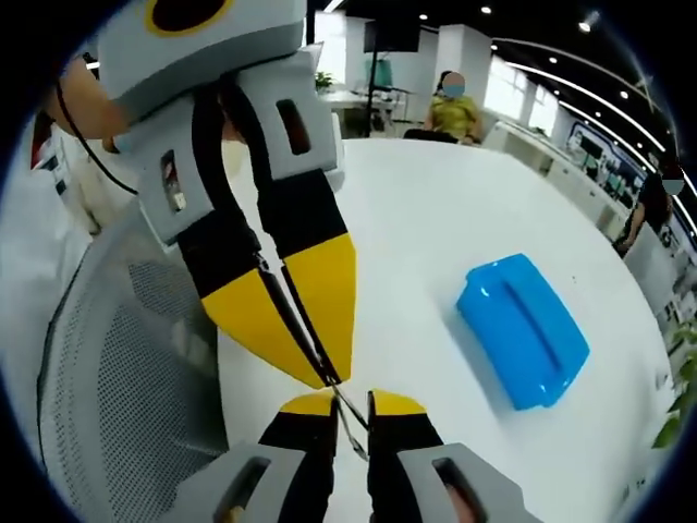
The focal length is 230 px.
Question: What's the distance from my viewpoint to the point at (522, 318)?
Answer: around 23.8 cm

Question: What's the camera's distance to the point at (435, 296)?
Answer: around 26.3 cm

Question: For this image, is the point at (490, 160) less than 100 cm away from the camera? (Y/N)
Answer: Y

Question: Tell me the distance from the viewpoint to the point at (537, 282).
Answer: around 22.5 cm

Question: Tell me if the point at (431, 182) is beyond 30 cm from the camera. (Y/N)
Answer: Y

